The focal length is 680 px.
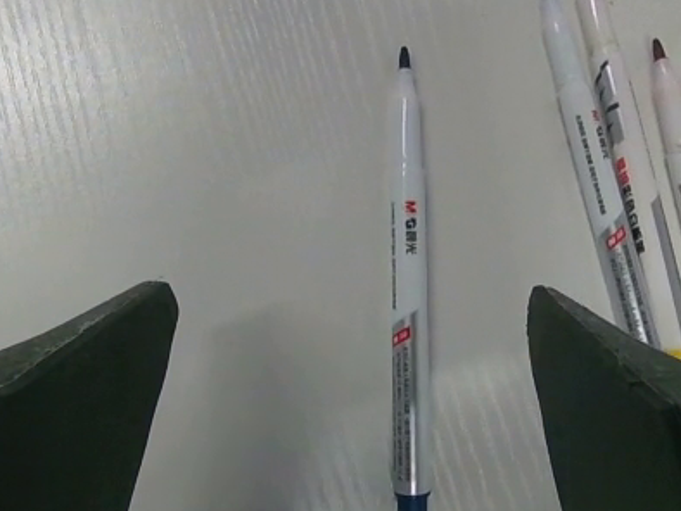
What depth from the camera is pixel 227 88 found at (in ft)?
0.63

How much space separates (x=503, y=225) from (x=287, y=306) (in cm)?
6.8

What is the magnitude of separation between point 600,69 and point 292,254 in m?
0.11

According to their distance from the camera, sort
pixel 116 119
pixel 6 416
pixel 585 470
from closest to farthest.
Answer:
1. pixel 6 416
2. pixel 585 470
3. pixel 116 119

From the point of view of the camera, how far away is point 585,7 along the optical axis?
200mm

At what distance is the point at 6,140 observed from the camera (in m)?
0.19

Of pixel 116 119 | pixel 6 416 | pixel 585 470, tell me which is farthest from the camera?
pixel 116 119

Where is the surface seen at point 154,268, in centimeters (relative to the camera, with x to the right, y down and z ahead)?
(-5.1, 0.3, 19.1)

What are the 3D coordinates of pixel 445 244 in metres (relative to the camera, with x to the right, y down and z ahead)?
(0.031, -0.003, 0.199)

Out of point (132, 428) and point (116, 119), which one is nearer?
point (132, 428)

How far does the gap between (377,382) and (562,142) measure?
91 millimetres

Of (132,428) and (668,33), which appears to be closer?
(132,428)

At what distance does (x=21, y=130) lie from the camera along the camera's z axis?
186 millimetres

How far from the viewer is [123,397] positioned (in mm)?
128

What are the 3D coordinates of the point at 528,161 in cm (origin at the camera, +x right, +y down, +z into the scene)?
(5.7, -2.9, 20.1)

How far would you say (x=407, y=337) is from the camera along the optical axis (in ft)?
0.64

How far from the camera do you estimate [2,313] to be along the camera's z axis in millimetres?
187

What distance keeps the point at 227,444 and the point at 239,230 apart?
0.198 ft

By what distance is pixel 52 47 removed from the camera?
0.19m

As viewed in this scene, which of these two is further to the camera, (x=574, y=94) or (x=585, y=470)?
(x=574, y=94)

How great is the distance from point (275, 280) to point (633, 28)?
135 mm

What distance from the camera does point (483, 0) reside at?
0.20 m

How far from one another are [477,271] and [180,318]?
87 mm
